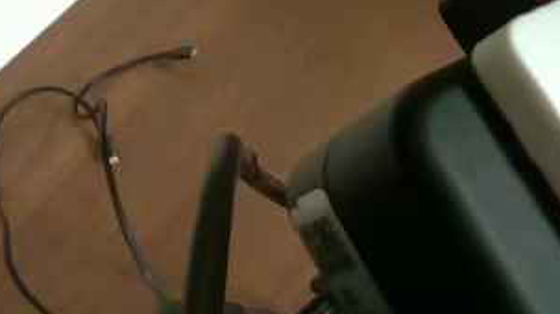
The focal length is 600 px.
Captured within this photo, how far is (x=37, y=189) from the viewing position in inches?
22.31

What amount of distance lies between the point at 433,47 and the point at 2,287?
48.4 cm

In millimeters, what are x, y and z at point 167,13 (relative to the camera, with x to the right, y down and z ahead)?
(-126, -159, 649)

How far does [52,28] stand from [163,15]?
12.5 cm

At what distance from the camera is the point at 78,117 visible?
597mm

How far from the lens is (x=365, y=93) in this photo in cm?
61.4

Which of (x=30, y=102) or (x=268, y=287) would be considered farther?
(x=30, y=102)

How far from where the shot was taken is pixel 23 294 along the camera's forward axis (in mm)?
527

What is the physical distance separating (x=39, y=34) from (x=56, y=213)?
0.212m

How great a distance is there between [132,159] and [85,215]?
0.227ft

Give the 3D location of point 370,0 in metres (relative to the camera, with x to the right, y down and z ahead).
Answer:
(0.097, -0.171, 0.660)

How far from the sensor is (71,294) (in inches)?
20.81

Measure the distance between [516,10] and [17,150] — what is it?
564 mm

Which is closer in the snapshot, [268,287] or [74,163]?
[268,287]

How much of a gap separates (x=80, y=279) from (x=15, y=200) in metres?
0.105

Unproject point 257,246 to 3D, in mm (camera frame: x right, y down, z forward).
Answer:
(-22, 80, 551)

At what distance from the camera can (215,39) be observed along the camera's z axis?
2.089 ft

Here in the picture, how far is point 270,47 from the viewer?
0.635 m

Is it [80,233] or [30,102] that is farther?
[30,102]

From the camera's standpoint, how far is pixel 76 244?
0.547m

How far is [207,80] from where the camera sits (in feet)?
2.024
